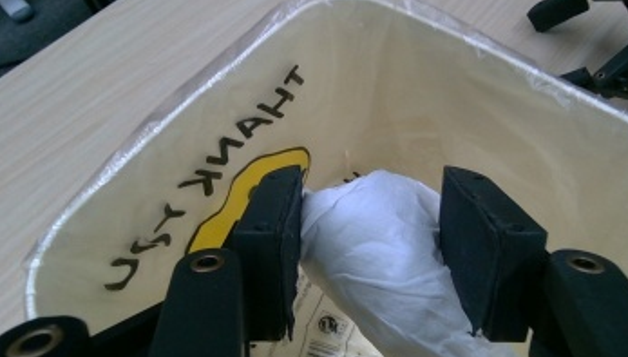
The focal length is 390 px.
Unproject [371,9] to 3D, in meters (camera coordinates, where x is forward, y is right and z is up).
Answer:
(0.153, 0.023, 0.066)

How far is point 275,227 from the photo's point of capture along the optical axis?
0.078 m

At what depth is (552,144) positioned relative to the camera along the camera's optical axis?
13.7 cm

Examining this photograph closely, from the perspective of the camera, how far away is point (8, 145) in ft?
1.061

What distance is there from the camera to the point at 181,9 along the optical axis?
1.235ft

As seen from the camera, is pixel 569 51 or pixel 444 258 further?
pixel 569 51

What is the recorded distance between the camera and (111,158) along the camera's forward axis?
129mm

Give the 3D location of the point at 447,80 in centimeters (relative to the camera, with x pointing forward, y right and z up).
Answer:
(15.2, 5.3, 3.9)

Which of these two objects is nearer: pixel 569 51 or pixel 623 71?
pixel 623 71

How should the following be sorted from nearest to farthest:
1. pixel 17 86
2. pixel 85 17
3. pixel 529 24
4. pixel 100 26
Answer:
pixel 529 24, pixel 17 86, pixel 100 26, pixel 85 17

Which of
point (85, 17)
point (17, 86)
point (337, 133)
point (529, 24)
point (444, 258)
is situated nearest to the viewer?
point (444, 258)

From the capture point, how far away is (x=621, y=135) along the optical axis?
0.117m

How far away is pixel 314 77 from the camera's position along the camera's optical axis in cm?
17.4

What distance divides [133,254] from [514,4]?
0.361 meters

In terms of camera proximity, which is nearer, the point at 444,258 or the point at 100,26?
the point at 444,258

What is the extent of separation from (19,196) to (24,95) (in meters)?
0.099

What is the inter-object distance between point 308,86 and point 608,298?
141mm

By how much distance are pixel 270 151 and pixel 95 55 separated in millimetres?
265

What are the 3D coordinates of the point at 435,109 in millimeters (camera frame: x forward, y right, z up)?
(170, 54, 30)

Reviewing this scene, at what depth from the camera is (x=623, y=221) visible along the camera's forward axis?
5.10 inches

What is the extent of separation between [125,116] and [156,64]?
0.056m

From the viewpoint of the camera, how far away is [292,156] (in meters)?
0.203

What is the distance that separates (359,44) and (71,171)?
250 mm
